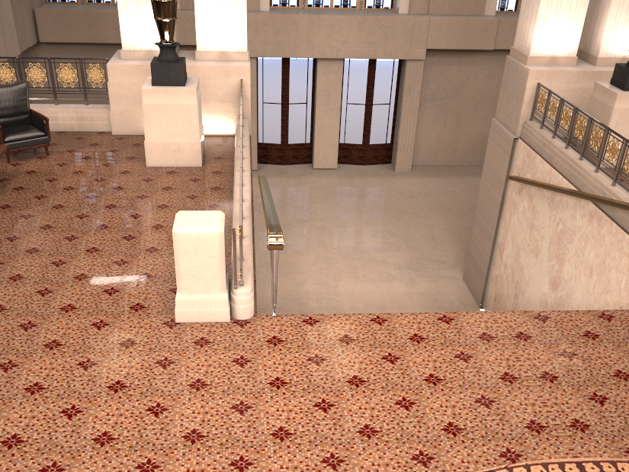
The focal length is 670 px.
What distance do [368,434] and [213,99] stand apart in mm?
6566

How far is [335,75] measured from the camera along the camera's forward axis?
54.6ft

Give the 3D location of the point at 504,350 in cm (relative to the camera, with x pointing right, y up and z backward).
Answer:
(149, -89, -522)

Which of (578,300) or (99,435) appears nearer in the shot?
(99,435)

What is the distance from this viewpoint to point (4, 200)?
7510 millimetres

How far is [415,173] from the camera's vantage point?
1763cm

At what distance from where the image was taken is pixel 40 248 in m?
6.49

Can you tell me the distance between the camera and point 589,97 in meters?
10.2

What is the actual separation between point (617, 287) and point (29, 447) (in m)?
6.19

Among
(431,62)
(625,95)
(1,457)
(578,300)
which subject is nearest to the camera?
(1,457)

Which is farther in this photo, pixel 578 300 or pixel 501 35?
pixel 501 35

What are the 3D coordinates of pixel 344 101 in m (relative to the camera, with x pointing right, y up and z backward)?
(0.73, 3.31, -17.30)

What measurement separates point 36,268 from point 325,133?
1177 cm

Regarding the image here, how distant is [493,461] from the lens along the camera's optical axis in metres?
4.09

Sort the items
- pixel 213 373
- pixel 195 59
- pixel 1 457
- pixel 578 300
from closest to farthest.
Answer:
pixel 1 457, pixel 213 373, pixel 578 300, pixel 195 59

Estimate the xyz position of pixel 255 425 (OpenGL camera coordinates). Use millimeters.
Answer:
(-391, -1244, -4299)

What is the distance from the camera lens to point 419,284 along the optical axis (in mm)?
12319

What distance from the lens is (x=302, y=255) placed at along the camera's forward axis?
13203mm

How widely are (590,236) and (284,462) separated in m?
5.52

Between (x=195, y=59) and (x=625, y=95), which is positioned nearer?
(x=625, y=95)

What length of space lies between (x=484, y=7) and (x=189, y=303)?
530 inches

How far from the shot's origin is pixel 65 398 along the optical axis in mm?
4477

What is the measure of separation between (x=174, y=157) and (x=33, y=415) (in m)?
4.86
